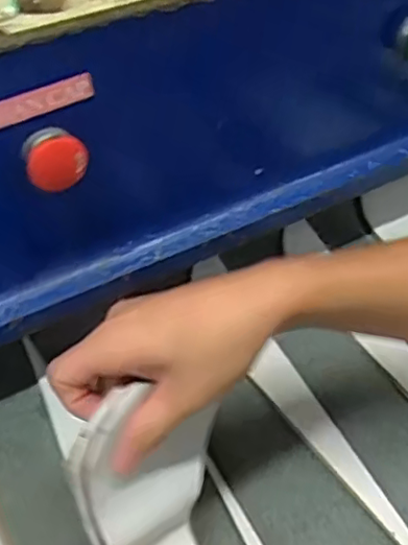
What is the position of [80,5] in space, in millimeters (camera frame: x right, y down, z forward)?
(-84, -183, 443)

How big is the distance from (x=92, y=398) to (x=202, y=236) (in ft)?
0.67

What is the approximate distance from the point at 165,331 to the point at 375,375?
0.28 m

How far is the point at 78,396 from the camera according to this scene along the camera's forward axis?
0.39 metres

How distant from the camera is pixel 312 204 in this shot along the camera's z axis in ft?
1.92

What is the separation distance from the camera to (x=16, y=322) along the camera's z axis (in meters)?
0.50

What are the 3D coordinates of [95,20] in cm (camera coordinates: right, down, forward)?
(-6.6, -15.4, 39.4)

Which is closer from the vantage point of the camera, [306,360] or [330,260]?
[330,260]

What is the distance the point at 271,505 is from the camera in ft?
1.69

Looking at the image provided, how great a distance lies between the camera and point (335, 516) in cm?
51.0

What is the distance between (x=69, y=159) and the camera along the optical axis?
42.4 cm

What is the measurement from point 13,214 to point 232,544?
300 millimetres

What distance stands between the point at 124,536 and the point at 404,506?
0.23m

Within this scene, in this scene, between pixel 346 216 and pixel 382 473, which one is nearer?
pixel 382 473

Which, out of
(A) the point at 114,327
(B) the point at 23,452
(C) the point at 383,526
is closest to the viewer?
(A) the point at 114,327

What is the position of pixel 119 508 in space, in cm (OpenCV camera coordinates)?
(-5.2, 14.7, 40.9)

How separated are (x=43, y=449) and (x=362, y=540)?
26.9cm

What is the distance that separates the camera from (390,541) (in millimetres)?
495

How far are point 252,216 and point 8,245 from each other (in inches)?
8.06

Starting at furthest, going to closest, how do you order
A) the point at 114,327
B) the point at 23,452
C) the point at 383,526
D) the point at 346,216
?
1. the point at 346,216
2. the point at 23,452
3. the point at 383,526
4. the point at 114,327

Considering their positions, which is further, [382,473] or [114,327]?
[382,473]

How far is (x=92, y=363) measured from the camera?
37.1cm

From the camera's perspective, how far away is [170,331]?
0.37 metres
